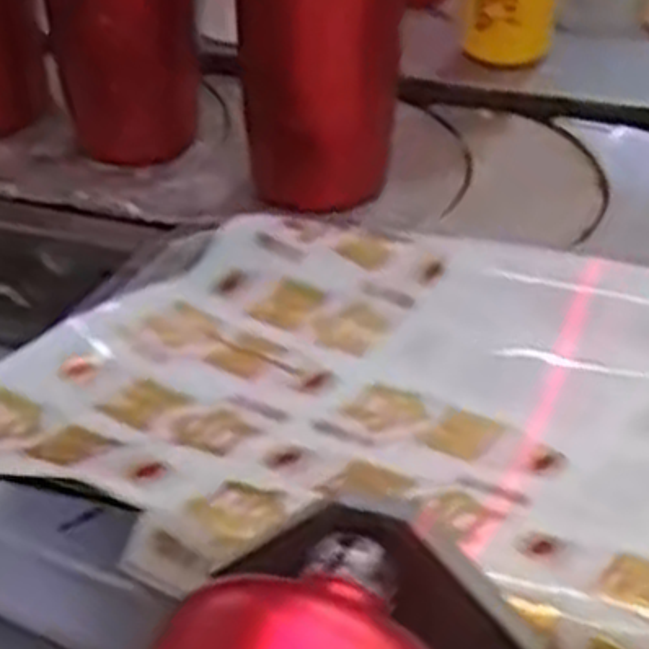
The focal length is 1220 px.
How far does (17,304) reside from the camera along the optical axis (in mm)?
657

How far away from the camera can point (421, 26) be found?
0.808 meters

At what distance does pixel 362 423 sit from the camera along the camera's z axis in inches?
18.18

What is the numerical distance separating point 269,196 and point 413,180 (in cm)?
8.1

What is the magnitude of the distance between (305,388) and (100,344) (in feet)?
0.280

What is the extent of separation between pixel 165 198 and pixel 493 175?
180 millimetres

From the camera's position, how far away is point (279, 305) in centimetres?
53.2

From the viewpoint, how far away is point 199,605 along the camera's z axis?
0.958 feet

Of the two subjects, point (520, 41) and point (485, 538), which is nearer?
point (485, 538)

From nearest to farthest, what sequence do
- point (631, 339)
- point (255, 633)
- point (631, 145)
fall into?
point (255, 633)
point (631, 339)
point (631, 145)

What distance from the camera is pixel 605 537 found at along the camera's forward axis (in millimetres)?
400

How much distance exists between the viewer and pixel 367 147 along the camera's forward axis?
25.36 inches

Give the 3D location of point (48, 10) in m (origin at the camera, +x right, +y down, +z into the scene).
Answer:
(-0.148, -0.168, 0.650)

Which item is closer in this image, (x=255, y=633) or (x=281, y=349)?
(x=255, y=633)

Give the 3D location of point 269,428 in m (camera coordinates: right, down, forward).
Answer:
(-0.021, 0.039, 0.455)

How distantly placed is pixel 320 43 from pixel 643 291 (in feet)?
0.650

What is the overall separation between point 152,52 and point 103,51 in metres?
0.029

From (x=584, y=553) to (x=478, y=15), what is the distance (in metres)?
0.422

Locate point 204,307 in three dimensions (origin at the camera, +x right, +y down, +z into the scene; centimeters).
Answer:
(-5.3, -0.7, 53.2)

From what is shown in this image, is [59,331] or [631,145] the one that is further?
[631,145]

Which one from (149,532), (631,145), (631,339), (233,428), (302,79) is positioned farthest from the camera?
(631,145)

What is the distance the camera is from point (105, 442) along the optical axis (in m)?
0.431

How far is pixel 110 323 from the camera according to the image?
507 millimetres
